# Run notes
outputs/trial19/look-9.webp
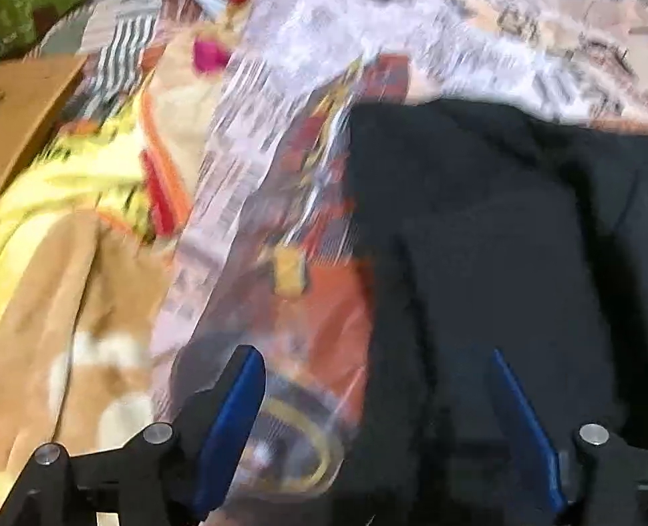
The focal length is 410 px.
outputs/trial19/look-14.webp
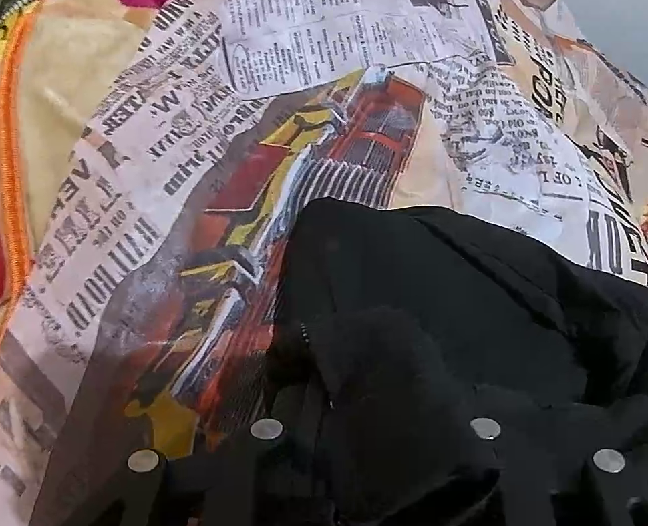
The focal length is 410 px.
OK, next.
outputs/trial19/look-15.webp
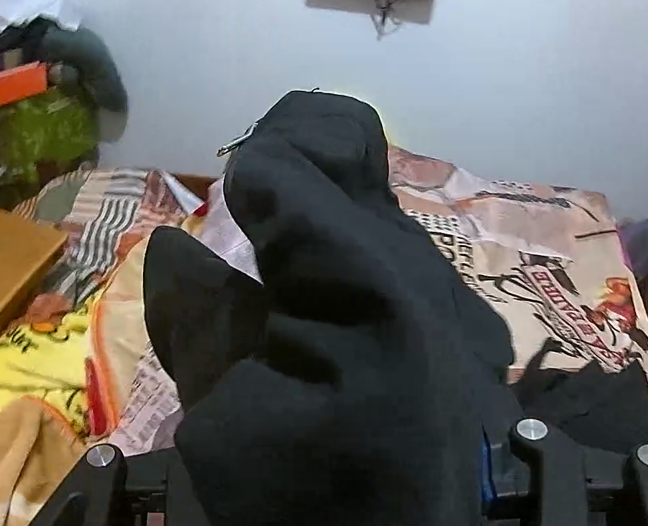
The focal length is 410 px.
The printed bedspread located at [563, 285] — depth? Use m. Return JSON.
{"result_m": 0.589}

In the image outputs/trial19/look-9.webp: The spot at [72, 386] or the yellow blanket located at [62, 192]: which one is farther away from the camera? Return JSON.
{"result": "yellow blanket located at [62, 192]"}

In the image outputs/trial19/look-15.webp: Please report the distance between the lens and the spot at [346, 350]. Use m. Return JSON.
{"result_m": 0.076}

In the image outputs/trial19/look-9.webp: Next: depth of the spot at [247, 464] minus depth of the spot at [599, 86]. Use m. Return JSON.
{"result_m": -0.070}

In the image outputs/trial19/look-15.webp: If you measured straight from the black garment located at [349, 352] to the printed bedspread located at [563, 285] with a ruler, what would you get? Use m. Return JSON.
{"result_m": 0.642}

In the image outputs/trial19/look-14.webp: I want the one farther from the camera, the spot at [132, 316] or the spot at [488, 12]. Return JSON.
{"result": "spot at [488, 12]"}

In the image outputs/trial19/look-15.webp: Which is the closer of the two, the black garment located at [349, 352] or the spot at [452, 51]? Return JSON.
{"result": "black garment located at [349, 352]"}

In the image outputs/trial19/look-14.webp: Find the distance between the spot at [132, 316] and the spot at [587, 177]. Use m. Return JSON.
{"result_m": 0.306}

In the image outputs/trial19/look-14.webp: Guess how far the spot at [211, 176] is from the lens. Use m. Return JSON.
{"result_m": 0.213}

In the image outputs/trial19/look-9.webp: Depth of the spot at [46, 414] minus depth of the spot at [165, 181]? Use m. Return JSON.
{"result_m": -0.130}

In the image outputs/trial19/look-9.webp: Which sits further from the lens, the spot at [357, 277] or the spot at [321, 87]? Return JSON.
{"result": "spot at [321, 87]"}

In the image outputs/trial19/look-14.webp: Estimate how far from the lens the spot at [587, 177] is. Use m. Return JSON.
{"result_m": 0.252}

